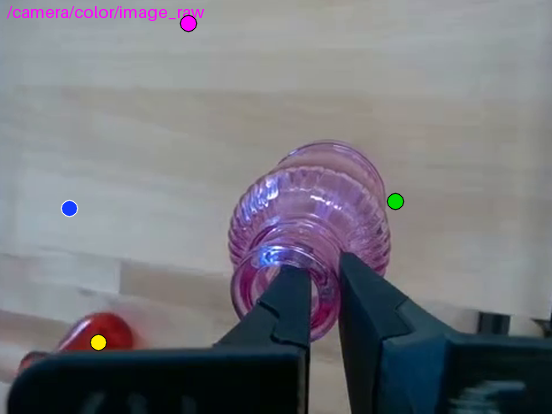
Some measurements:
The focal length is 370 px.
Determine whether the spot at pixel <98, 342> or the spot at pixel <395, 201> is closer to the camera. the spot at pixel <395, 201>
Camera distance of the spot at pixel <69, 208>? around 27.4 cm
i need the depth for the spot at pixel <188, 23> around 25.1 cm
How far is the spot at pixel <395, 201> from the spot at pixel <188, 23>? around 17.9 cm
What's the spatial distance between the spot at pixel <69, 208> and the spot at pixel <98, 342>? around 18.6 cm
